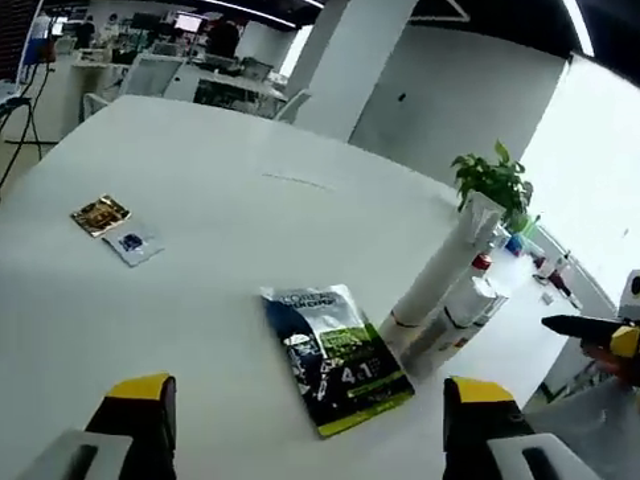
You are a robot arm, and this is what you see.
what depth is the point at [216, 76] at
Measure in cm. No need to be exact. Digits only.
218
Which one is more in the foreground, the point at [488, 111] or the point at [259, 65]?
point at [488, 111]
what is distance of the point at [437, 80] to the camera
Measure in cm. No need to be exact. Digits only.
273
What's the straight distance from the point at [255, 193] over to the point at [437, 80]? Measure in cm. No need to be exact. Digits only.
327
